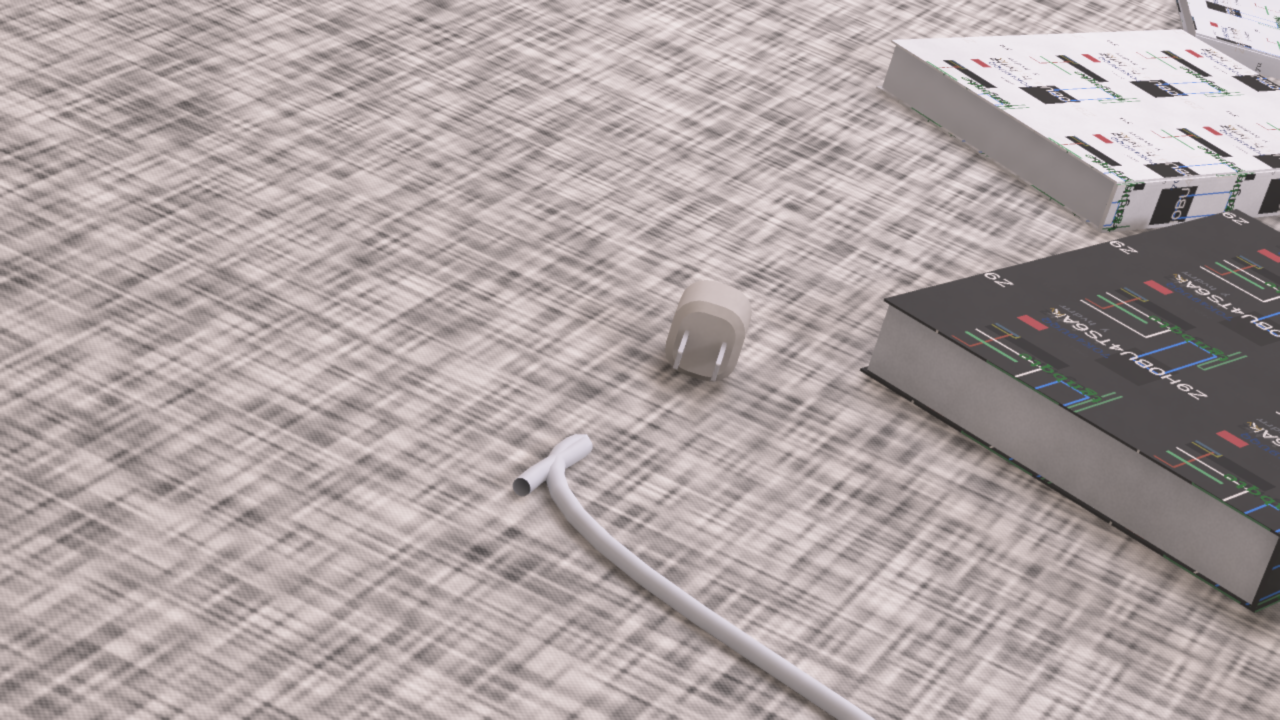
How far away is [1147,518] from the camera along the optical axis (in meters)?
1.029

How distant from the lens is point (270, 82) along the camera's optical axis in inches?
46.35

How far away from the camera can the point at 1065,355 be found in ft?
3.537

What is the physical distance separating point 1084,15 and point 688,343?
0.555 m

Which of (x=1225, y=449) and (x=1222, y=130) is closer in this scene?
(x=1225, y=449)

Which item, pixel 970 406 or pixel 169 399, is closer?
pixel 169 399

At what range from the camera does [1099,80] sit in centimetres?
137.6

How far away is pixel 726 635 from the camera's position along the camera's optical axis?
89.4 centimetres

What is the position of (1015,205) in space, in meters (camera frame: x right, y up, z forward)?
(0.149, 0.061, 1.277)

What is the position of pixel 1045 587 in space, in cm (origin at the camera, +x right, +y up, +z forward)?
(12.4, -7.0, 98.4)

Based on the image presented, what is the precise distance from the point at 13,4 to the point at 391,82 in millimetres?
142

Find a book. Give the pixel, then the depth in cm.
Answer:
(1104,120), 133.0 cm

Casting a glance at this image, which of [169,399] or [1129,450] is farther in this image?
[1129,450]

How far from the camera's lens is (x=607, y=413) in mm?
1008

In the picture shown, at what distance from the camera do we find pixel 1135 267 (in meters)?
1.170

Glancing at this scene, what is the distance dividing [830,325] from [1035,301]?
7.1 cm

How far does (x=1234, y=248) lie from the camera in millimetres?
1218

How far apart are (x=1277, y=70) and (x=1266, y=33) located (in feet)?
0.112
